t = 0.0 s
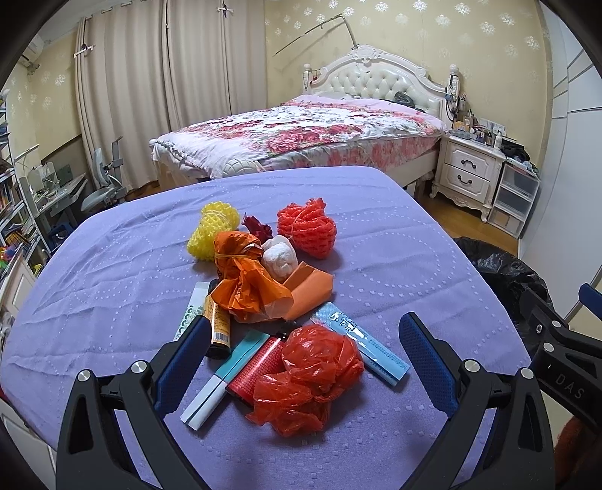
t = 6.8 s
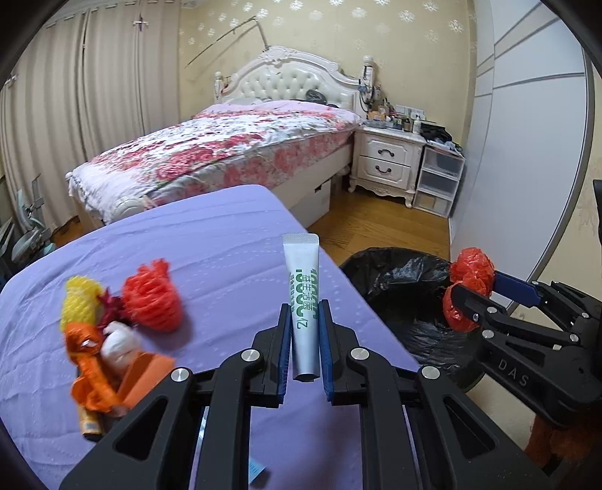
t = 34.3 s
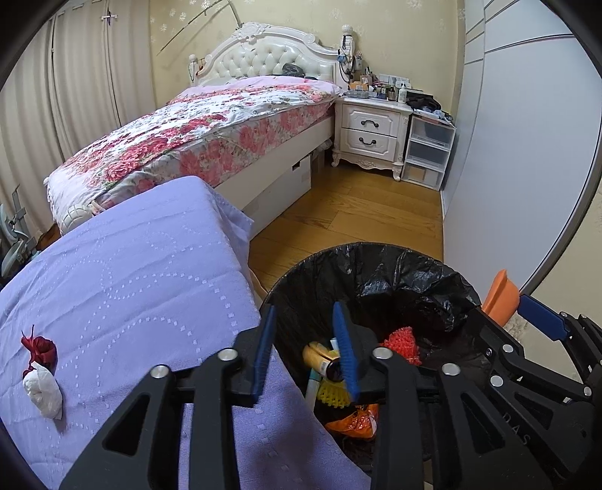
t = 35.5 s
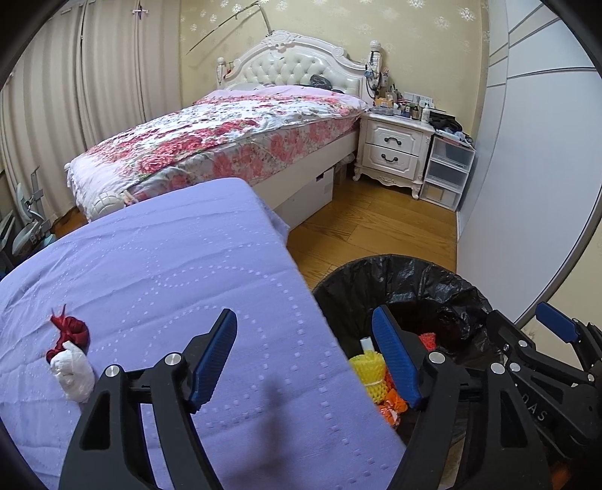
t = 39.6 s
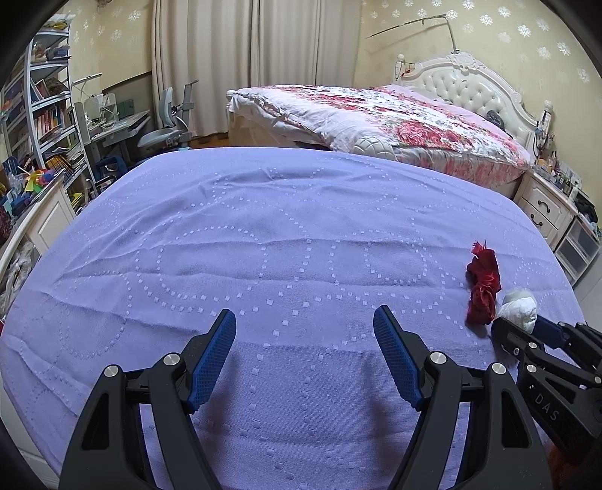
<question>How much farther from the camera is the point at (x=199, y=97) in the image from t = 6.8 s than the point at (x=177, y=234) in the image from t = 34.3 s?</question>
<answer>2186 mm</answer>
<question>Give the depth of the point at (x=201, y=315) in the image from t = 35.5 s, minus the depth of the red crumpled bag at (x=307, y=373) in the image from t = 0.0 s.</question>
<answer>54 mm</answer>
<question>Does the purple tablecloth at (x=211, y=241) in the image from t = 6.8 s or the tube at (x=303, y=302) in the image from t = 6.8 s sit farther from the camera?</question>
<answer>The purple tablecloth</answer>
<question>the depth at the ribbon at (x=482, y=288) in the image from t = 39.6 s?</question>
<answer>135 mm</answer>
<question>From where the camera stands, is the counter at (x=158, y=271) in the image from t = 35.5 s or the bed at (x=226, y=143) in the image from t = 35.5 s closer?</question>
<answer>The counter</answer>
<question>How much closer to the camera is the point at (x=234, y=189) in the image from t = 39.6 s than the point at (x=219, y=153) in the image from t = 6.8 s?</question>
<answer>408 mm</answer>
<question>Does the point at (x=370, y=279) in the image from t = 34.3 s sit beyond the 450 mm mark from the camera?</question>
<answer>No</answer>
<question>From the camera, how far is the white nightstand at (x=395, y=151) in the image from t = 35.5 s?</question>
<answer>1420 mm</answer>
